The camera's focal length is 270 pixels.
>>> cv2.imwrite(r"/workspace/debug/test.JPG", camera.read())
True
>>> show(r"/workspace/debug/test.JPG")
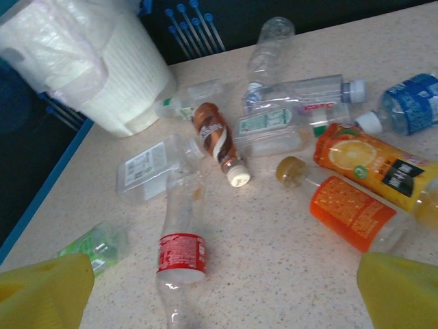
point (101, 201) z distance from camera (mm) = 552
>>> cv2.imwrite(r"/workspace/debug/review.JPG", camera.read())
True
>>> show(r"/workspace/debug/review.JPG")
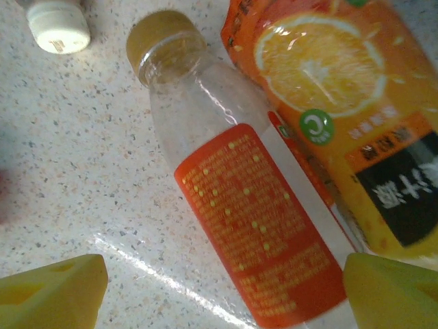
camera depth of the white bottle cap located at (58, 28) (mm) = 160
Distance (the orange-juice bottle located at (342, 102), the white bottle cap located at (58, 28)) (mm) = 167
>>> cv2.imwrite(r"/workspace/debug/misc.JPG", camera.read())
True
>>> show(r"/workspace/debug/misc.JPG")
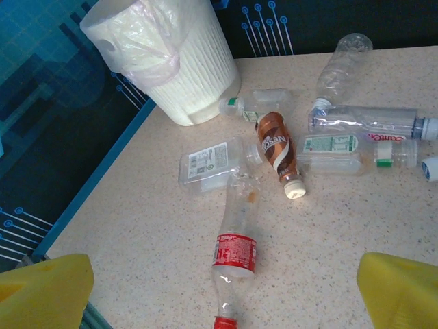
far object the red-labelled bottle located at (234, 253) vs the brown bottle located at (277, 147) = brown bottle
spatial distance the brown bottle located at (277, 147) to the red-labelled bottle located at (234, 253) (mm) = 191
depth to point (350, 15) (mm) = 536
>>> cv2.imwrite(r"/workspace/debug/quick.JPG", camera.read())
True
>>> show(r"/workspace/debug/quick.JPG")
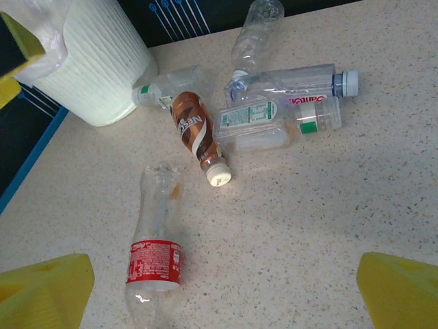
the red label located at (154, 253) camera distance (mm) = 303
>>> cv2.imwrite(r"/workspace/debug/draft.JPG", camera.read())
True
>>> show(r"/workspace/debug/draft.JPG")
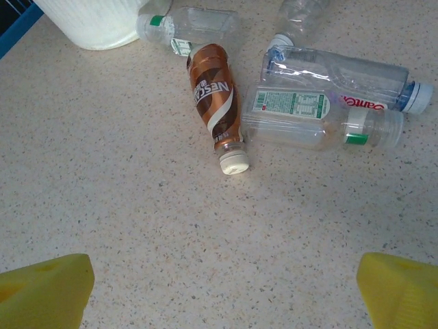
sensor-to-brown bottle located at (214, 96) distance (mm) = 309
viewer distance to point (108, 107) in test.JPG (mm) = 561
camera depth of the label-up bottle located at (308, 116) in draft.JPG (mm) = 271
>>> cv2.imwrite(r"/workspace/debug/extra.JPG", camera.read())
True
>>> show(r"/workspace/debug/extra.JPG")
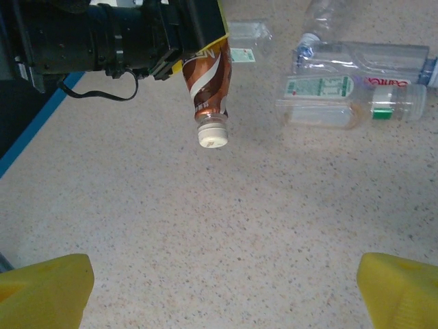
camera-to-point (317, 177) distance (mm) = 330
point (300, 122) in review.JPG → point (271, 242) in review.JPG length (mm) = 50
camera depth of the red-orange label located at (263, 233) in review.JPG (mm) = 98
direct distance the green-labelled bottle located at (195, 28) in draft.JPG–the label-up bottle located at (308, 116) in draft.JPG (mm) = 206
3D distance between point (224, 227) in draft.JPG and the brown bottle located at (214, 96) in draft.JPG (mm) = 149
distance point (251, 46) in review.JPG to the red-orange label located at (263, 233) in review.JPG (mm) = 74
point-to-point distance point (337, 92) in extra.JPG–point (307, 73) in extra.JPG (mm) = 66
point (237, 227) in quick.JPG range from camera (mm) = 339
